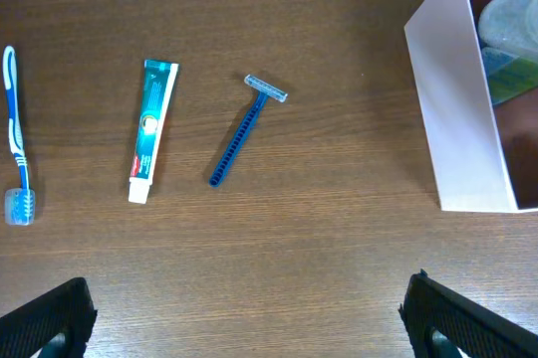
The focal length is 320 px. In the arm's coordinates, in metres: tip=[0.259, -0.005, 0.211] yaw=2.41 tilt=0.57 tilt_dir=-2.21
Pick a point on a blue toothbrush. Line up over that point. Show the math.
Blue toothbrush: at (21, 195)
Spot straight below the gripper: (262, 239)
Gap right in the image: about -0.239 m
Gap up in the image: about 0.041 m
Image right, in the arm's axes = (cos(yaw), sin(yaw)) = (cos(2.41), sin(2.41)) = (-0.744, 0.668)
Image up, in the arm's axes = (-sin(yaw), cos(yaw)) = (-0.668, -0.744)
Move = gap right * image right + gap up * image up = -0.239 * (-0.744, 0.668) + 0.041 * (-0.668, -0.744) = (0.150, -0.190) m
Goal = tip + move = (0.259, -0.005) + (0.150, -0.190) = (0.409, -0.195) m
Distance to move = sqrt(0.150^2 + (-0.190)^2) = 0.242 m
Lined up already (within 0.02 m)? 0.242 >= 0.02, so no
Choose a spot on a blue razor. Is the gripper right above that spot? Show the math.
Blue razor: at (268, 90)
Spot straight below the gripper: (262, 239)
Gap right in the image: about 0.006 m
Gap up in the image: about 0.143 m
Image right, in the arm's axes = (cos(yaw), sin(yaw)) = (cos(2.41), sin(2.41)) = (-0.744, 0.668)
Image up, in the arm's axes = (-sin(yaw), cos(yaw)) = (-0.668, -0.744)
Move = gap right * image right + gap up * image up = 0.006 * (-0.744, 0.668) + 0.143 * (-0.668, -0.744) = (-0.100, -0.102) m
Goal = tip + move = (0.259, -0.005) + (-0.100, -0.102) = (0.159, -0.107) m
Distance to move = sqrt((-0.100)^2 + (-0.102)^2) = 0.143 m
Lined up (within 0.02 m)? 0.143 >= 0.02, so no
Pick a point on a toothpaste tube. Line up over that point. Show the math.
Toothpaste tube: at (160, 71)
Spot straight below the gripper: (262, 239)
Gap right in the image: about -0.103 m
Gap up in the image: about 0.168 m
Image right, in the arm's axes = (cos(yaw), sin(yaw)) = (cos(2.41), sin(2.41)) = (-0.744, 0.668)
Image up, in the arm's axes = (-sin(yaw), cos(yaw)) = (-0.668, -0.744)
Move = gap right * image right + gap up * image up = -0.103 * (-0.744, 0.668) + 0.168 * (-0.668, -0.744) = (-0.036, -0.194) m
Goal = tip + move = (0.259, -0.005) + (-0.036, -0.194) = (0.223, -0.199) m
Distance to move = sqrt((-0.036)^2 + (-0.194)^2) = 0.197 m
Lined up already (within 0.02 m)? 0.197 >= 0.02, so no
